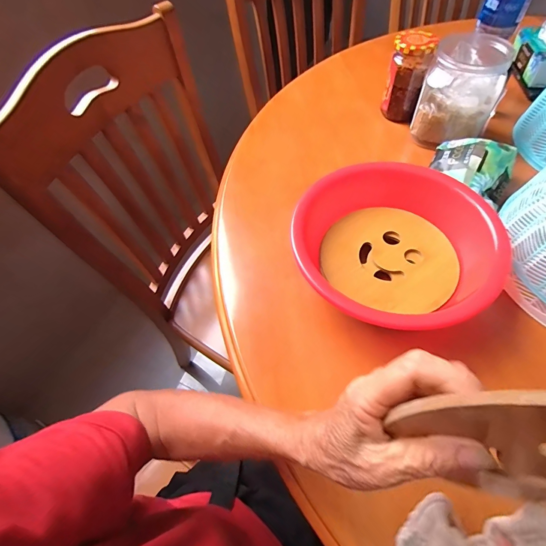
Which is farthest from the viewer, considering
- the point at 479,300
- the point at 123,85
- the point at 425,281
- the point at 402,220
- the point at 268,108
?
the point at 268,108

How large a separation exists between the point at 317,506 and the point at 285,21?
109.4 centimetres

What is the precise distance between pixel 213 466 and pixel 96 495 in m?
0.31

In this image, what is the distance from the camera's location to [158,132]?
68.5 cm

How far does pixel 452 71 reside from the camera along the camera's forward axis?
493mm

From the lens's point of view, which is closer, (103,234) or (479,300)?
(479,300)

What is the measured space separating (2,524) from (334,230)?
0.39m

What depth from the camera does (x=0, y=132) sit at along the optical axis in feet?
1.40

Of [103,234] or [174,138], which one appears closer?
[103,234]

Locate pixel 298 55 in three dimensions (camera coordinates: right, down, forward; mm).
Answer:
(76, -648, 997)

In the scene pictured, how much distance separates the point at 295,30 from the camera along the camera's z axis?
3.104 ft

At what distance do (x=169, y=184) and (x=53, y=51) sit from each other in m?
0.31

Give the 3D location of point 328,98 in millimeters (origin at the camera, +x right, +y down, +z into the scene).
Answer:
(110, -348, 664)

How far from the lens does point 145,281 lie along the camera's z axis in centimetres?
73.4

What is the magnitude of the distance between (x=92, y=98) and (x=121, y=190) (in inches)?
6.56

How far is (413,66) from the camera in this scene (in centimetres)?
53.2

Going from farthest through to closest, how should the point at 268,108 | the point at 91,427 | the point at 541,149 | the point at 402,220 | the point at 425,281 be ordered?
the point at 268,108 → the point at 541,149 → the point at 402,220 → the point at 425,281 → the point at 91,427

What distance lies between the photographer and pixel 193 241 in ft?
2.76

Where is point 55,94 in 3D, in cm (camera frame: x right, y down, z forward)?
(-31.9, -26.2, 48.9)

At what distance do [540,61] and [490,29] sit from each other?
15.9cm

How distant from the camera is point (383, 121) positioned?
0.63 m

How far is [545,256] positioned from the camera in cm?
36.0

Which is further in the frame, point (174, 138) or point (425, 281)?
point (174, 138)
